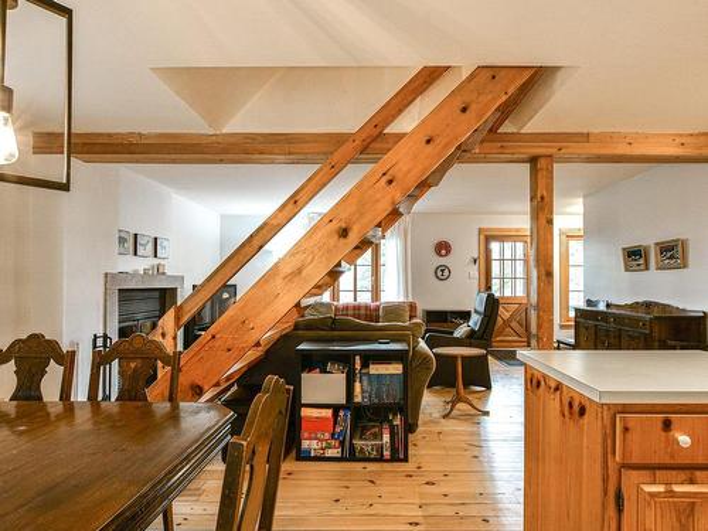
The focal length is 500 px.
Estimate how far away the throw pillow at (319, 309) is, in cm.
636.7
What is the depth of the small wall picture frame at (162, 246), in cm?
619.5
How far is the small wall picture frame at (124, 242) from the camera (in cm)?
519.9
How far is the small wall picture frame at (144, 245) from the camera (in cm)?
565.2
